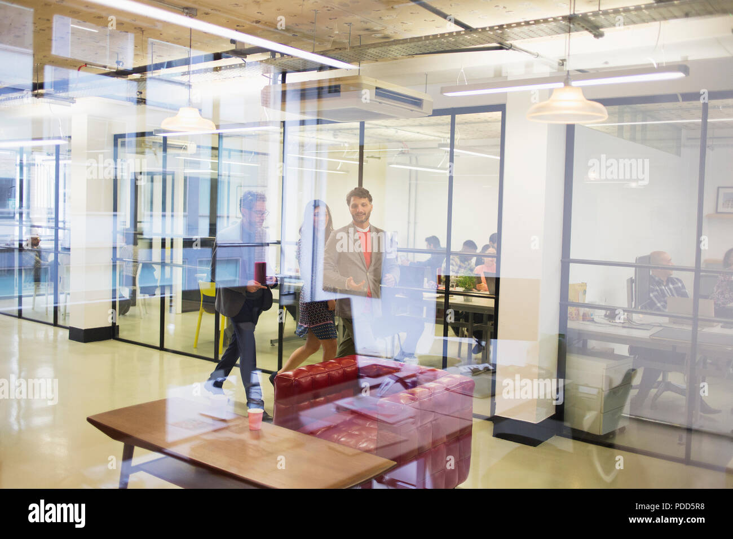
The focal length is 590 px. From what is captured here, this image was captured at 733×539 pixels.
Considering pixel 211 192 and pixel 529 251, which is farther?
pixel 211 192

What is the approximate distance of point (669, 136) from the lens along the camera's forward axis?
4.09 metres

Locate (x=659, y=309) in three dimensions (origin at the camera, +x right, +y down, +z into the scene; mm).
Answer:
(2073, 285, 4172)

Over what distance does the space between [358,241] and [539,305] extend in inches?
62.4

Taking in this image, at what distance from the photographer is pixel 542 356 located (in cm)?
448

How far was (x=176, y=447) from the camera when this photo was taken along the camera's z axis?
8.40 feet

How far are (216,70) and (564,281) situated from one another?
11.3ft

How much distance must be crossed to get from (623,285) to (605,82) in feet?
4.81

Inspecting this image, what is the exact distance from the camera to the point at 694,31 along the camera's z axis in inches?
156

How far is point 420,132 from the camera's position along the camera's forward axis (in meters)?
4.91

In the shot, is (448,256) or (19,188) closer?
(19,188)

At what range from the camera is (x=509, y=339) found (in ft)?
15.0

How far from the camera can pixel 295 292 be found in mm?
5410

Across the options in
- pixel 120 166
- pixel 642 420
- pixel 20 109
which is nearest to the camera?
pixel 20 109

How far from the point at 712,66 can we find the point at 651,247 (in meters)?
1.26

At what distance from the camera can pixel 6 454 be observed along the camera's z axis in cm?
341

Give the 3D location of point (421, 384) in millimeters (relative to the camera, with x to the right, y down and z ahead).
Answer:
(328, 687, 3521)

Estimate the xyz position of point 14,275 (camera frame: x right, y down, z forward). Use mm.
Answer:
(-2226, 41, 3740)

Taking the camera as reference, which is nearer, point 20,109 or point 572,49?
point 20,109

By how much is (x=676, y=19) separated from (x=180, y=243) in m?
4.50

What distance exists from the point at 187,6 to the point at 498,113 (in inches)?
98.0

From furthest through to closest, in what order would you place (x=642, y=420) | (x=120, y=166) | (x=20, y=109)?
(x=120, y=166) → (x=642, y=420) → (x=20, y=109)

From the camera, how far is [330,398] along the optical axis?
11.6 feet
